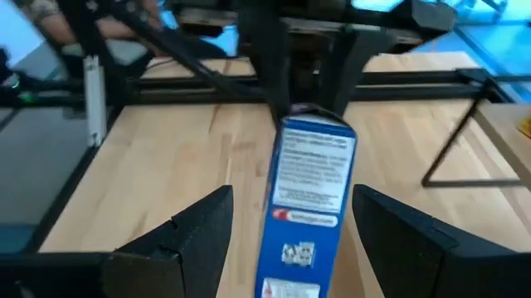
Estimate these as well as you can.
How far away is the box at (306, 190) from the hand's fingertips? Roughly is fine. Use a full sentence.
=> The distance from the fingertips to the box is 3 centimetres.
